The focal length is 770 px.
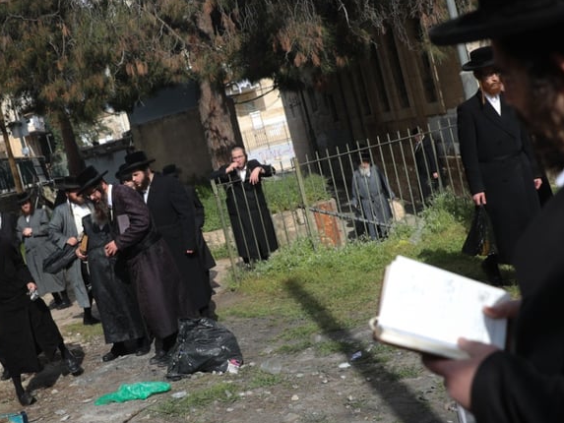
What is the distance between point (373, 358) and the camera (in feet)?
21.0

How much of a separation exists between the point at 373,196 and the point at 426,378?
21.8ft

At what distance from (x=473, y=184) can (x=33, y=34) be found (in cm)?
1017

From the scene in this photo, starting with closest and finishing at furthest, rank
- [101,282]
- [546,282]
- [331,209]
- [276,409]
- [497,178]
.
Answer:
[546,282] < [276,409] < [497,178] < [101,282] < [331,209]

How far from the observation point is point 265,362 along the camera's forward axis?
6.91 metres

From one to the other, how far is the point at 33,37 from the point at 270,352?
9639 millimetres

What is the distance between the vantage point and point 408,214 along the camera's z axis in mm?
13253

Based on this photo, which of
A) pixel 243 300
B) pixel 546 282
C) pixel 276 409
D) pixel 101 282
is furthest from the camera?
pixel 243 300

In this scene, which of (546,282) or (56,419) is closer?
(546,282)

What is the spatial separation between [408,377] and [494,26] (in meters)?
4.60

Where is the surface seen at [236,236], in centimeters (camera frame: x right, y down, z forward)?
(-69, 38, 1150)

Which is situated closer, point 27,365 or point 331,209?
point 27,365

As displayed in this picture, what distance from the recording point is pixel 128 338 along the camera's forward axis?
8337mm

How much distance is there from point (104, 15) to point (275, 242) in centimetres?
607

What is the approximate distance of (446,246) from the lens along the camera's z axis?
1041 cm

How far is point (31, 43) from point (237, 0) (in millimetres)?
3989

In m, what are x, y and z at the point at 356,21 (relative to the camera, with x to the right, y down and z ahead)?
(1.34, -3.52, 14.81)

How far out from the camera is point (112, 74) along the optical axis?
48.6 ft

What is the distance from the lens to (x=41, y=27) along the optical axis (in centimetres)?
1442

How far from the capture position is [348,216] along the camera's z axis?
11.7 metres

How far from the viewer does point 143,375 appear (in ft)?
24.6

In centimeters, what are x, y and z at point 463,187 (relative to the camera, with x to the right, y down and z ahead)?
(322, -42, 1453)

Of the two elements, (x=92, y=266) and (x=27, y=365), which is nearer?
(x=27, y=365)
